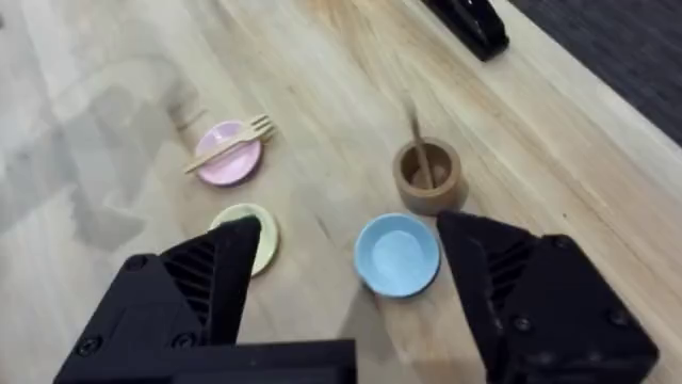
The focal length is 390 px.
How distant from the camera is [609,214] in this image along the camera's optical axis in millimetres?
349

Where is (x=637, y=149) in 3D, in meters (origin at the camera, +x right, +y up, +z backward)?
(0.271, 0.034, -0.361)

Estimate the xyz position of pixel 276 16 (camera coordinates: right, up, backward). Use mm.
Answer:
(-90, 221, -507)

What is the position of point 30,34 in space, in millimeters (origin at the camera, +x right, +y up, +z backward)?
(-488, 235, -602)

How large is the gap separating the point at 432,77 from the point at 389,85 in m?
0.047

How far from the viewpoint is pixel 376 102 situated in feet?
1.426

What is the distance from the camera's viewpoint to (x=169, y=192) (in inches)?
17.85

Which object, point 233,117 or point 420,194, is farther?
point 233,117

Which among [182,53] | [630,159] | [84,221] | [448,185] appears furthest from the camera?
[182,53]

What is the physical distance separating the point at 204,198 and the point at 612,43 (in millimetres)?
1455

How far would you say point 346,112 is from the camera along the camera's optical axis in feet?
1.440

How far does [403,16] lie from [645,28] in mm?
1295

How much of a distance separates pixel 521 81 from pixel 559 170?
10.3cm

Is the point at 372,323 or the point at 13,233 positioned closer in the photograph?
the point at 372,323

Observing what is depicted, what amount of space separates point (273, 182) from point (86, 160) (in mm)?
260

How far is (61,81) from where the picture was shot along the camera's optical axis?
1.814ft

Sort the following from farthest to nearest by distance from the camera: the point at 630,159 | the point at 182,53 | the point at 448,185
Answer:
1. the point at 182,53
2. the point at 630,159
3. the point at 448,185

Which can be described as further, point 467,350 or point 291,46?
point 291,46

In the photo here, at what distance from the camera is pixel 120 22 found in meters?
0.567

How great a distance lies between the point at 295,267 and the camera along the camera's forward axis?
394 millimetres

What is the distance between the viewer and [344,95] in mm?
446

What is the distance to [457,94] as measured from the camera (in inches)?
16.43

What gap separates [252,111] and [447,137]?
229 mm
